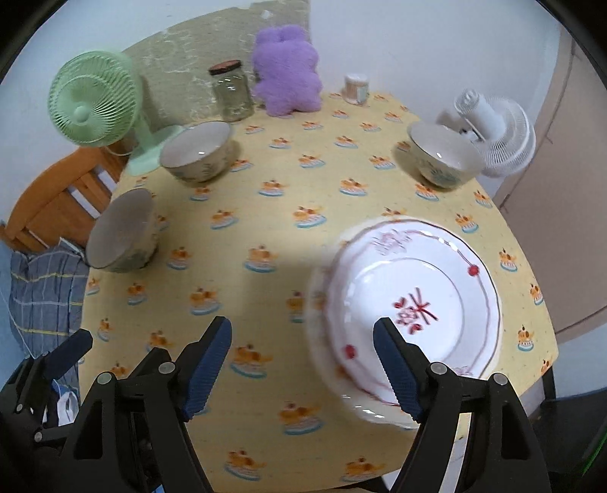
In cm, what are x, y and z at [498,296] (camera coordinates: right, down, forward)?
(20.9, 3.9, 18.1)

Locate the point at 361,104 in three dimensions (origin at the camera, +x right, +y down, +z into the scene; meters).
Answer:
(0.141, -0.364, 0.448)

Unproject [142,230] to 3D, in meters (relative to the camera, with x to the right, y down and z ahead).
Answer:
(-0.180, -0.033, 0.219)

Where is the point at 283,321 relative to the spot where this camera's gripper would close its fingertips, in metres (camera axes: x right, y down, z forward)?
(-0.020, 0.026, 0.106)

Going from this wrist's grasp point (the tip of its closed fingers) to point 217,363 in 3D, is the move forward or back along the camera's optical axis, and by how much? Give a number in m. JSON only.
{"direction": "back", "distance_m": 0.036}

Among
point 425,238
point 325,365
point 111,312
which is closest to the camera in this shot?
point 325,365

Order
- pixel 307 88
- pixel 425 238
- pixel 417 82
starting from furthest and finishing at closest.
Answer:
pixel 417 82 → pixel 307 88 → pixel 425 238

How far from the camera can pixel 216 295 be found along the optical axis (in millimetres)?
253

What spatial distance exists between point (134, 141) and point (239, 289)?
57.3 cm

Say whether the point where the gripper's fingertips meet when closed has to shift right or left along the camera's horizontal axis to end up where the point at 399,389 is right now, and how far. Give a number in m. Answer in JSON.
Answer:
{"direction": "right", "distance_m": 0.038}

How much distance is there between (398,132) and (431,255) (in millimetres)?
305

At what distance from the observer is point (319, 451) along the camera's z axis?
166 millimetres

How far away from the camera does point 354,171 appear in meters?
0.332

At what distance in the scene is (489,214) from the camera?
28.1cm

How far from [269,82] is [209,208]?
0.302 meters

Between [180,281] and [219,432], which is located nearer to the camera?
[219,432]

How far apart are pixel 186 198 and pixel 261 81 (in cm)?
30.0

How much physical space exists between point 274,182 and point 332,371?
0.268 metres

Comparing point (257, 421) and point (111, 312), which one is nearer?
point (257, 421)

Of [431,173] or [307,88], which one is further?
[307,88]

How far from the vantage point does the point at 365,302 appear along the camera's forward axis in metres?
0.209

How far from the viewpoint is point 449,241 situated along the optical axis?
0.207 meters

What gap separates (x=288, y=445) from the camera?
0.171m

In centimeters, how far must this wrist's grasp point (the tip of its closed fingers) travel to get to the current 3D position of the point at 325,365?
6.7

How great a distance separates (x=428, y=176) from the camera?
11.20 inches

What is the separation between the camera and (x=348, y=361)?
0.166m

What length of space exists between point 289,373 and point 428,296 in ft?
0.514
